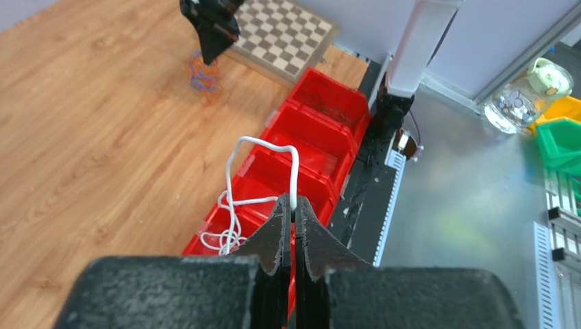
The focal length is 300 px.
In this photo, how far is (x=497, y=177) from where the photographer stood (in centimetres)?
72.9

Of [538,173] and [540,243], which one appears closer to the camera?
[540,243]

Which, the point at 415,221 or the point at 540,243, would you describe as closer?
the point at 415,221

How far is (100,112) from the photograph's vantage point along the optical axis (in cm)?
55.9

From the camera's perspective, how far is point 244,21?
748mm

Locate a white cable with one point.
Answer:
[264, 144]

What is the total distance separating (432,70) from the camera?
0.854m

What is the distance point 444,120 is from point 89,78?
83.9 cm

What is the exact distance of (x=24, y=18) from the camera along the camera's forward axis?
61.7cm

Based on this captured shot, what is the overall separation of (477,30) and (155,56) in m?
0.780

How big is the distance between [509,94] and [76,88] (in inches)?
40.07

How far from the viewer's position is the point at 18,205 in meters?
0.450

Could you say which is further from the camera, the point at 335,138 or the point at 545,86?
the point at 545,86

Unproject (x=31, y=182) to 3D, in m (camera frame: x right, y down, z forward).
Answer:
(-0.425, 0.025, 0.470)

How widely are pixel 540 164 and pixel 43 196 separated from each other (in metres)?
1.117

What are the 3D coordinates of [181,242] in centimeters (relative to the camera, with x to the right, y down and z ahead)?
(-18.7, 12.4, 48.2)

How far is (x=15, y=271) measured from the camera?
1.346 ft

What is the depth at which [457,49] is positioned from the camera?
31.00 inches
